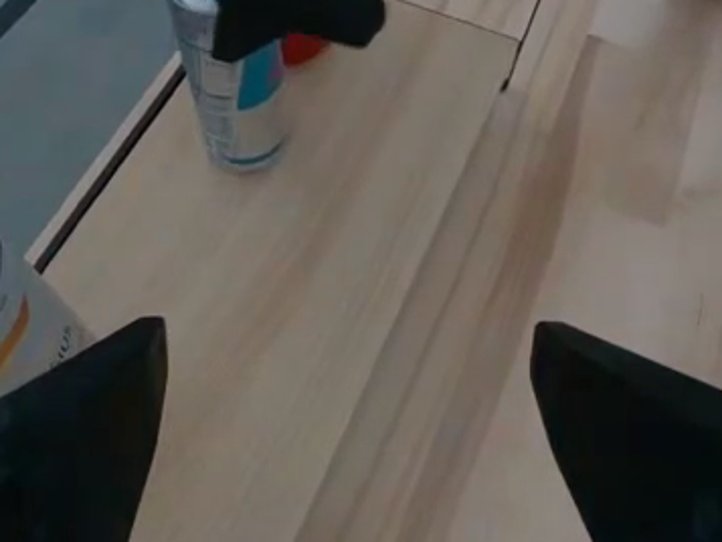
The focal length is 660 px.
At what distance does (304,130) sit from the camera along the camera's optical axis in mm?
419

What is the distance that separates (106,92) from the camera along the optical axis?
1484 millimetres

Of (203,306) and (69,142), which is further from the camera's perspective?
(69,142)

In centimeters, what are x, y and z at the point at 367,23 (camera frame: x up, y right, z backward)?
(8.1, 0.2, -21.1)

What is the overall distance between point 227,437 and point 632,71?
0.409 m

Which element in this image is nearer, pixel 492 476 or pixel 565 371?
pixel 565 371

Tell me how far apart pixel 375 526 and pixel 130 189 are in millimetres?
244

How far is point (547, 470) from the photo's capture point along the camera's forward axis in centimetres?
38.5

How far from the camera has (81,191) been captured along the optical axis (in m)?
0.427

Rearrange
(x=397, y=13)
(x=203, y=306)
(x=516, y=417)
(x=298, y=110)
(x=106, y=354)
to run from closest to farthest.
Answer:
(x=106, y=354)
(x=203, y=306)
(x=516, y=417)
(x=298, y=110)
(x=397, y=13)

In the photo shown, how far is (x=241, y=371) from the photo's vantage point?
1.154 ft

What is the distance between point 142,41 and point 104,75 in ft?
0.447

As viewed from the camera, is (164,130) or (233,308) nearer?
(233,308)

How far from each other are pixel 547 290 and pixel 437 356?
87mm

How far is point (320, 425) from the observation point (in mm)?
343

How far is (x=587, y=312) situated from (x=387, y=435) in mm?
151

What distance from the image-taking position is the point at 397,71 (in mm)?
444

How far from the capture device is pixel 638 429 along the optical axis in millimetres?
86

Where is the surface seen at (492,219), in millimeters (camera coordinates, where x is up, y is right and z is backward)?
(35, 88, -453)

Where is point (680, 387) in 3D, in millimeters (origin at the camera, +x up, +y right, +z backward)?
(-15, 40, -87)

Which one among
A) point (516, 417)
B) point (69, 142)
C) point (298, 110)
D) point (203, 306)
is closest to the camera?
point (203, 306)

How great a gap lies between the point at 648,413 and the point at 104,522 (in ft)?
0.220

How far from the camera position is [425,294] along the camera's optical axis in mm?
426
